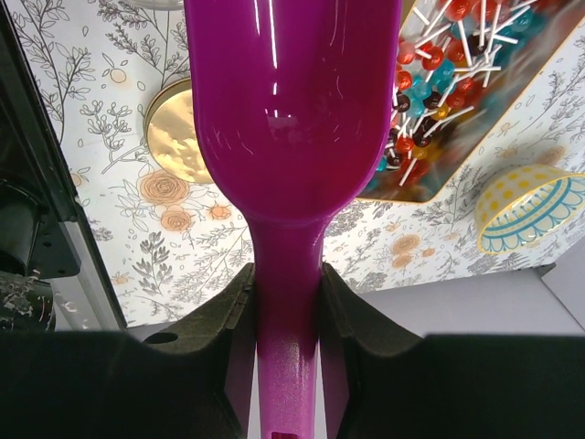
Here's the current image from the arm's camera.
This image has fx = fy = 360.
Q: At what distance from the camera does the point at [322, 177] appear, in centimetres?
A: 11.1 centimetres
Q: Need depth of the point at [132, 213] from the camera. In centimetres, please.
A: 30.4 centimetres
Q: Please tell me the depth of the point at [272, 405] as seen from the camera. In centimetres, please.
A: 13.1 centimetres
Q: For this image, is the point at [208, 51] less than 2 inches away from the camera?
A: no
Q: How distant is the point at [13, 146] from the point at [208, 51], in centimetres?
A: 20.3 centimetres
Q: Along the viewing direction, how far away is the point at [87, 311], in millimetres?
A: 397 millimetres
